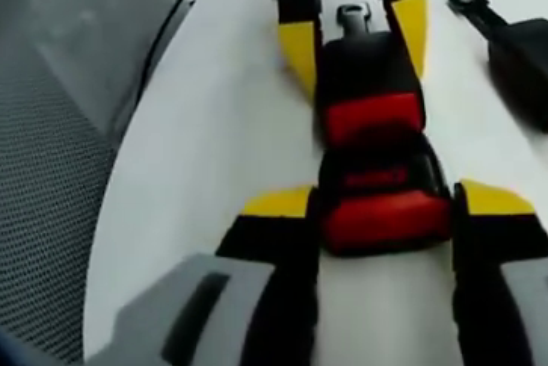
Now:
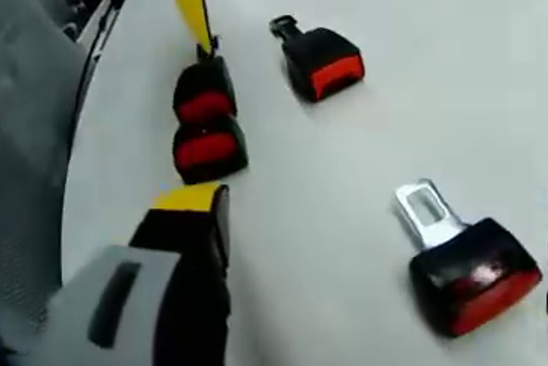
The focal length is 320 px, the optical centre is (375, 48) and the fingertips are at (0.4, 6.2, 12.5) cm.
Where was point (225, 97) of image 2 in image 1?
[412, 103]
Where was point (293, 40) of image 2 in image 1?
[496, 28]
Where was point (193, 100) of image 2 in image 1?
[364, 100]
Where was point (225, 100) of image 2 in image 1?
[413, 108]
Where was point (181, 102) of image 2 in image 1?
[341, 96]
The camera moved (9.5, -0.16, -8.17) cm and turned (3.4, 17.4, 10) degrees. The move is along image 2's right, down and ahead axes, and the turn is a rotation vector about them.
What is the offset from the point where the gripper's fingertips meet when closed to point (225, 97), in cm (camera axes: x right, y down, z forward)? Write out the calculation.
Same point in image 1: (412, 103)
Lens distortion: too large to triangulate
Estimated depth ~ 22.5 cm
Right of the camera ~ -11.5 cm
Down from the camera ~ 3.8 cm
From the fingertips = (right, down, depth) - fingertips = (-11.5, 3.8, 22.5) - (0.4, 6.2, 12.5) = (-11.9, -2.4, 10.0) cm
Would the fingertips close on that exact spot? no
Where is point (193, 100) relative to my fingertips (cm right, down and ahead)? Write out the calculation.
Same point in image 1: (364, 100)
Lens distortion: too large to triangulate
Estimated depth ~ 21.3 cm
Right of the camera ~ -13.8 cm
Down from the camera ~ 4.0 cm
From the fingertips = (right, down, depth) - fingertips = (-13.8, 4.0, 21.3) - (0.4, 6.2, 12.5) = (-14.2, -2.2, 8.8) cm
Would the fingertips close on that exact spot? no
